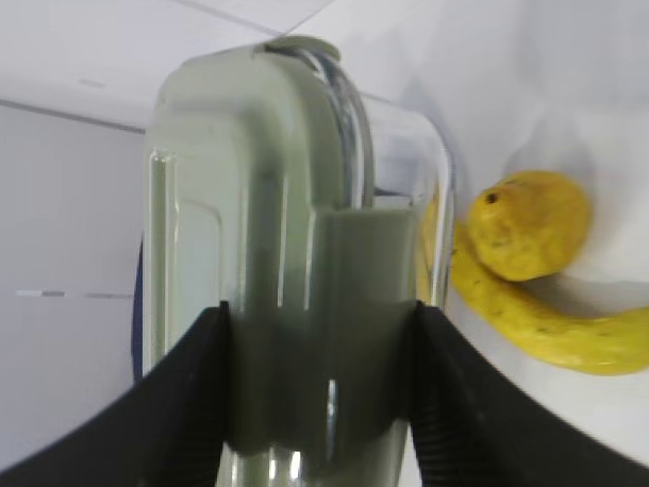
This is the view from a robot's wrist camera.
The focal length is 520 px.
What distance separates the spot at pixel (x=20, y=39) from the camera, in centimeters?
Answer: 80.3
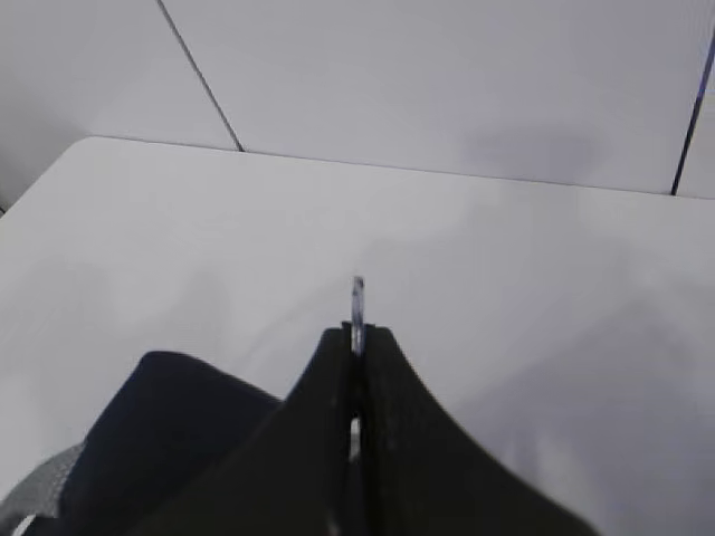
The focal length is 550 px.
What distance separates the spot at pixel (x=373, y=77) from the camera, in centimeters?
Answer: 45.3
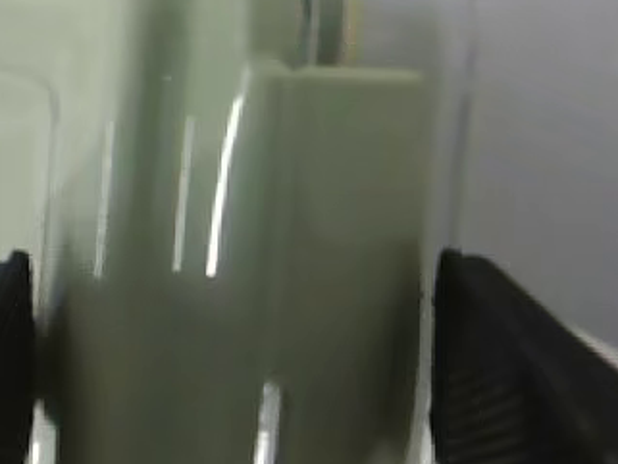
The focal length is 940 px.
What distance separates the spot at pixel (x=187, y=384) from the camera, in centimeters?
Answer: 10.8
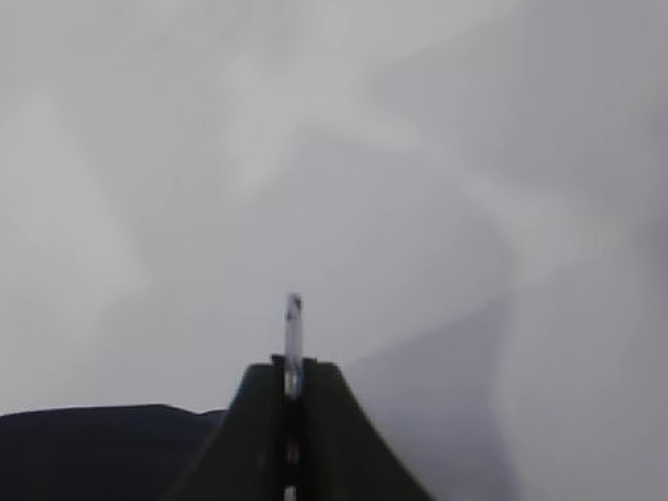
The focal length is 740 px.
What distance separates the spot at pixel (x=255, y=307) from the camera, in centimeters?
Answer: 39.1
